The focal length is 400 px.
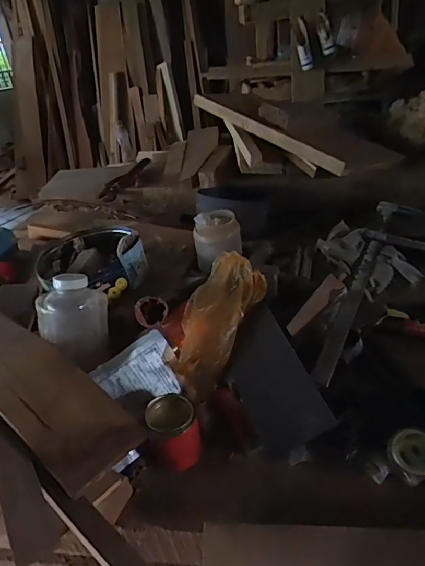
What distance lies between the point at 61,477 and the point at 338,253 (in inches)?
23.87

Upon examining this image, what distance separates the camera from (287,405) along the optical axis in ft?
1.933

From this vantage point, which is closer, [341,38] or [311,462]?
[311,462]

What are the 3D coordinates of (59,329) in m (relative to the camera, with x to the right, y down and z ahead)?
(-0.246, 0.074, 0.647)

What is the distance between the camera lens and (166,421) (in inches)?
22.04

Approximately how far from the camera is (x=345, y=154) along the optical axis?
3.136 feet

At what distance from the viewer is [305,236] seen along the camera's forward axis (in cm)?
105.0

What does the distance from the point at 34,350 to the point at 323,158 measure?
0.788m

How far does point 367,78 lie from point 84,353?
70.89 inches

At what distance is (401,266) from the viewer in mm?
766

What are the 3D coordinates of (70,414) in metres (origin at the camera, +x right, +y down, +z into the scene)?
(-0.192, 0.178, 0.544)

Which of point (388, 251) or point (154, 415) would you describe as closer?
point (154, 415)

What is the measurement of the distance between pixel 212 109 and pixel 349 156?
0.546m

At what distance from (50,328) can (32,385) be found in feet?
0.345

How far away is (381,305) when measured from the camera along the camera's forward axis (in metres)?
0.713

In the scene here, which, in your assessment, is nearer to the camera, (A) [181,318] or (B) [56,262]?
(A) [181,318]

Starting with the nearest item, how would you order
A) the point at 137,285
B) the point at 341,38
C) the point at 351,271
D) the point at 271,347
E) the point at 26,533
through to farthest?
the point at 26,533 → the point at 271,347 → the point at 351,271 → the point at 137,285 → the point at 341,38

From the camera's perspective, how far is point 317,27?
161.6 centimetres

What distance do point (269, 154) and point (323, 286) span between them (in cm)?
61.9

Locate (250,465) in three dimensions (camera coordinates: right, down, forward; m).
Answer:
(0.053, 0.254, 0.560)

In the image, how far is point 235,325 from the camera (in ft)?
2.158

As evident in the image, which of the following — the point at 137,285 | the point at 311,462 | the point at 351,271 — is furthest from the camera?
the point at 137,285

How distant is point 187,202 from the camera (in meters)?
1.228
